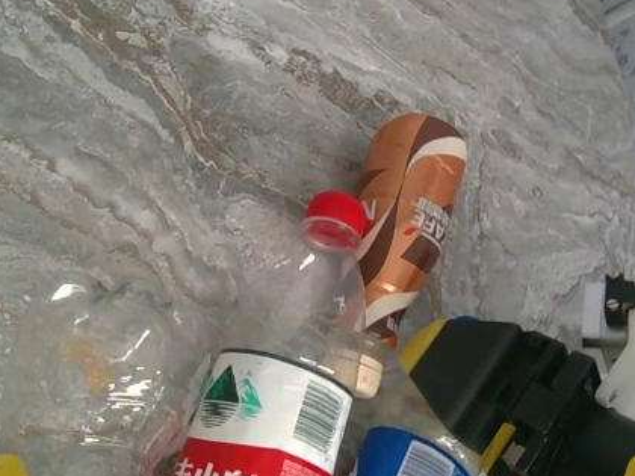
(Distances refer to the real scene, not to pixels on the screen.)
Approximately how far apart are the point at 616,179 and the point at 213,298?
1.591ft

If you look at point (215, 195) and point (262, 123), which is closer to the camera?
point (215, 195)

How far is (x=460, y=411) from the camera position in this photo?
0.269m

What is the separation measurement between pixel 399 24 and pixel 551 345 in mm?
285

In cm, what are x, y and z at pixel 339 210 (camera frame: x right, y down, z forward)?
(1.1, -1.4, 30.8)

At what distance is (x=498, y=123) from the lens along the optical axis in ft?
1.659

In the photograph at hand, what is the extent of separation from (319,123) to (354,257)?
0.102 meters

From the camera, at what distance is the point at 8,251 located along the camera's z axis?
24.9 centimetres

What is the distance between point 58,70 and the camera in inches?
11.19

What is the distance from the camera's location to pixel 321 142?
1.232ft

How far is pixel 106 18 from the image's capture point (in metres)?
0.308

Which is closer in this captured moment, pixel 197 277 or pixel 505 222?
pixel 197 277

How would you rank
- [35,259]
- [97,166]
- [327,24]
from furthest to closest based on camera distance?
[327,24]
[97,166]
[35,259]

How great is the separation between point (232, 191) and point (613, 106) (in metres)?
0.510

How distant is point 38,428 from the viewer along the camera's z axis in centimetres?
23.6

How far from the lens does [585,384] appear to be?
263 millimetres

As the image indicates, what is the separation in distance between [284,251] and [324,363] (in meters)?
0.069

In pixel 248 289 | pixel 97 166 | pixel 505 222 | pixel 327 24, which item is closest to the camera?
pixel 97 166

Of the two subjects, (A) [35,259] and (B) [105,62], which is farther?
(B) [105,62]

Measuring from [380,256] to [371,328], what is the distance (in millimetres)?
39

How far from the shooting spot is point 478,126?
19.10 inches

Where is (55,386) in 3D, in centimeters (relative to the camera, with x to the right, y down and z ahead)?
(-11.0, 6.2, 24.5)

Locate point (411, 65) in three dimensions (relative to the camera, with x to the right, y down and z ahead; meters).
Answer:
(0.071, -0.130, 0.454)
